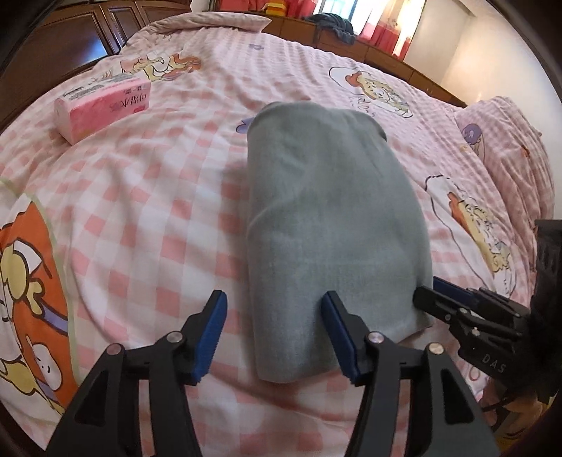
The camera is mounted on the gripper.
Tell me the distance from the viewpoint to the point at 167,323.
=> 4.4 inches
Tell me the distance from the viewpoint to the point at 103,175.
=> 5.8 inches
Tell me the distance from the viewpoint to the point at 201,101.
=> 10.2 inches
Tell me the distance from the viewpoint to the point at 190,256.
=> 5.1 inches
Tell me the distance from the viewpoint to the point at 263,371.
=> 3.8 inches
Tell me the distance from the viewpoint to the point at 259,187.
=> 5.2 inches
